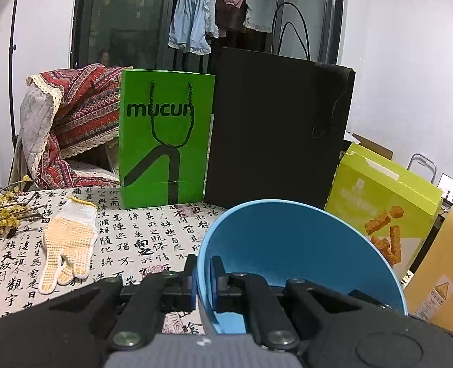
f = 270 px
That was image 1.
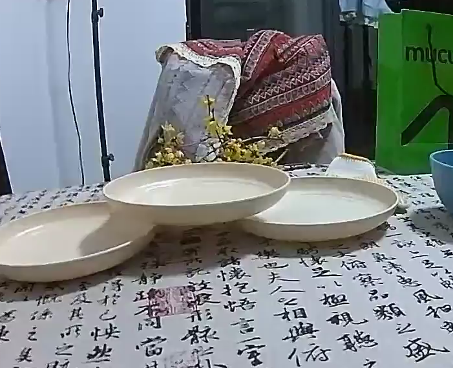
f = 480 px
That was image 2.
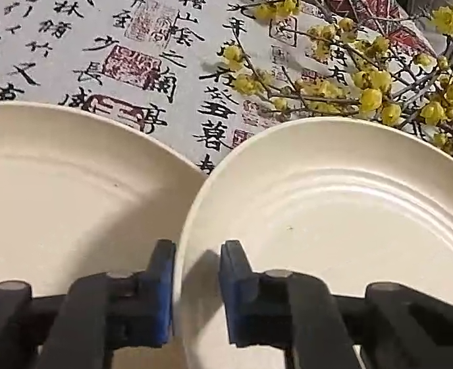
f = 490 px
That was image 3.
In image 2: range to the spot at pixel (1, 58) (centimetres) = 146.9
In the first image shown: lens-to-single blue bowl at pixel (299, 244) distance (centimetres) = 21.6
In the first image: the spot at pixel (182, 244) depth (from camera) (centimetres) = 45.1
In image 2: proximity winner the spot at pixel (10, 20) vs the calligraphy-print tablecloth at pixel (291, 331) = calligraphy-print tablecloth at pixel (291, 331)
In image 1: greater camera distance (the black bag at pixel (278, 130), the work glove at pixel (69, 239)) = black bag
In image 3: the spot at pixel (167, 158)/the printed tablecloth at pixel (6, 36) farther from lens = printed tablecloth at pixel (6, 36)
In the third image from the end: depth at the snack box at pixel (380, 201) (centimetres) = 41.8
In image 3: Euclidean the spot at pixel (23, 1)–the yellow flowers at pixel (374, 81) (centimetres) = 23.2
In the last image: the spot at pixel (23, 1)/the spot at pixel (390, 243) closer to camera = spot at pixel (390, 243)
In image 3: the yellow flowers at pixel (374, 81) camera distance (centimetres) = 24.4
